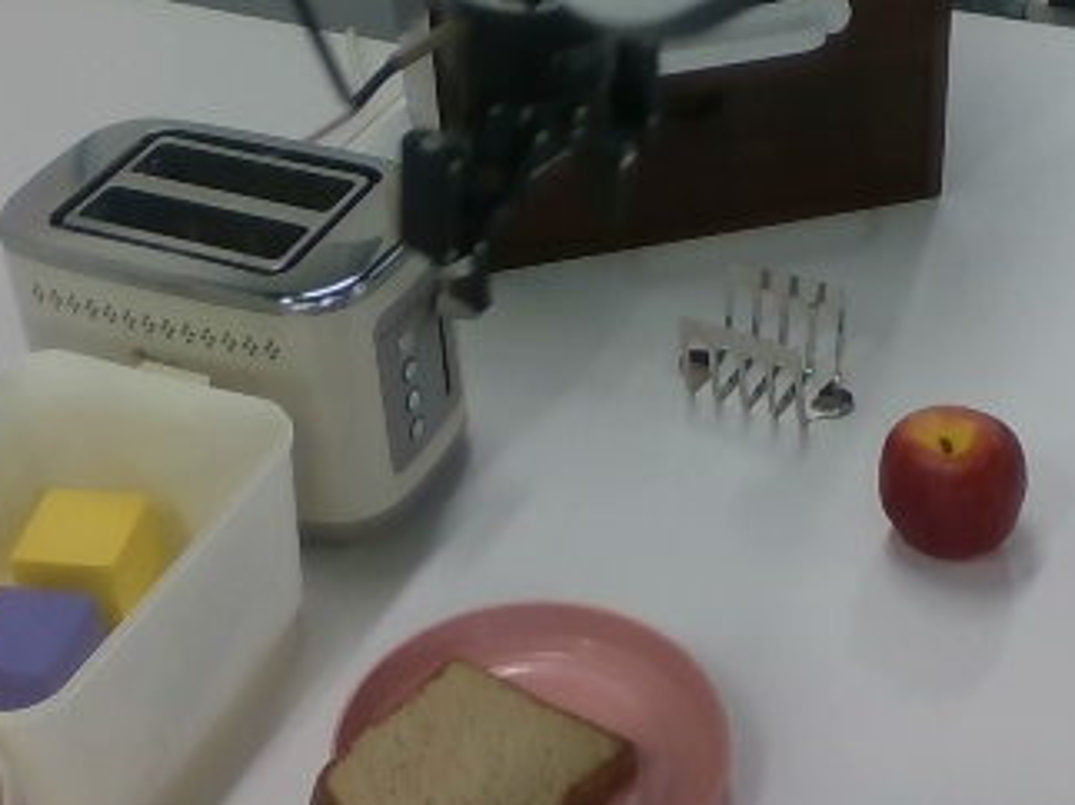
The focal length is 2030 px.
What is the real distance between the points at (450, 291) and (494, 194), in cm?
6.0
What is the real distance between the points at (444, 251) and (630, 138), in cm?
11.9
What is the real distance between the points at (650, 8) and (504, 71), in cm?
17.9
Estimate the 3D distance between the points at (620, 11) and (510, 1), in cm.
14.2
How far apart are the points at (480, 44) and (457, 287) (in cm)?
12.7
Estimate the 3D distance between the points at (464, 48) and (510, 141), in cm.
5.2
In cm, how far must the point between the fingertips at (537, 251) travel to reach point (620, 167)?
5.6
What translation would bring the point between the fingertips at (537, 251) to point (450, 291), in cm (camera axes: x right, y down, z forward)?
-4.0, 1.8, -3.4
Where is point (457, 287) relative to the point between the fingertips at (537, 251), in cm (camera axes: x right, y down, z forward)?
-3.7, 1.6, -4.4
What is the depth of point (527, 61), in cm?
84.2
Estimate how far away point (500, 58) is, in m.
0.84
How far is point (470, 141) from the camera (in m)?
0.88
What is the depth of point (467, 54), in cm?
85.4
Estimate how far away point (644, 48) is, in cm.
92.3
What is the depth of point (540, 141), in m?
0.89
